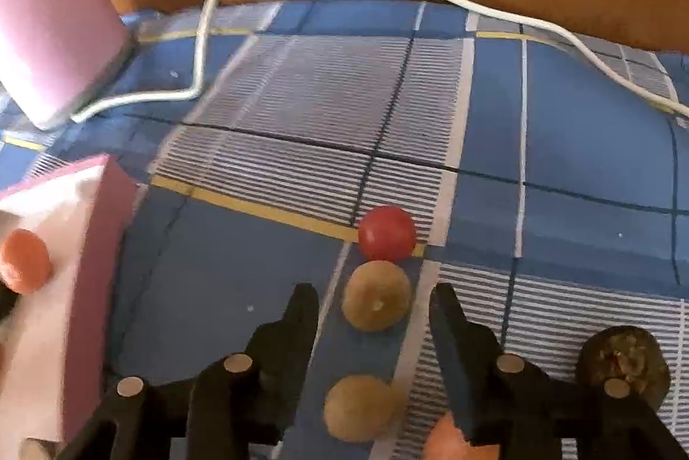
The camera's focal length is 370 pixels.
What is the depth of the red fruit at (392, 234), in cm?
14.8
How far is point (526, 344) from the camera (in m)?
0.133
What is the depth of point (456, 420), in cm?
7.2
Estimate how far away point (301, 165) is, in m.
0.194
